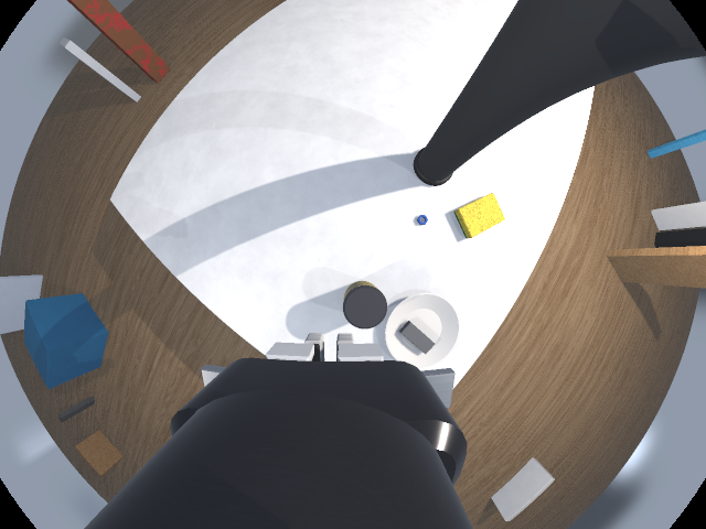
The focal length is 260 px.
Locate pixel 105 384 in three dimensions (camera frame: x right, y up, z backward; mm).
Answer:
(-1834, -886, -1112)

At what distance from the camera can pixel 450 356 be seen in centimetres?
53.0

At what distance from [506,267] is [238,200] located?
2.077 feet

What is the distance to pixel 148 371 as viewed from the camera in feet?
3.671

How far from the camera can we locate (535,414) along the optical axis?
1161mm

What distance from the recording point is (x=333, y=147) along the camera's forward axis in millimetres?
521

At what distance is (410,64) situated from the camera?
521 millimetres

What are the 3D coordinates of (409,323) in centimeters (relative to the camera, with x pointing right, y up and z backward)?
(11.5, -12.0, -50.2)

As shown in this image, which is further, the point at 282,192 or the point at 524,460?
the point at 524,460

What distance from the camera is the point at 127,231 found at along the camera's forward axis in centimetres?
110.9

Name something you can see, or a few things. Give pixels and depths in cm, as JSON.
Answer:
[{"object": "sponge", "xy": [479, 215], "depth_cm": 49.9}, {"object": "block", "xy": [417, 337], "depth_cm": 50.2}, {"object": "can", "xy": [364, 305], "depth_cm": 41.5}]

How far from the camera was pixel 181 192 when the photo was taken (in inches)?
20.30

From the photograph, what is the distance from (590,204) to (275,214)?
6.169ft

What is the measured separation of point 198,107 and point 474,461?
214.8cm

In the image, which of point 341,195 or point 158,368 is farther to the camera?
point 158,368

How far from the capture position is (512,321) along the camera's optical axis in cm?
114.9

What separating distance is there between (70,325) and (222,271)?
4.933 ft

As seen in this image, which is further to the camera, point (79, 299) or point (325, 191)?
point (79, 299)
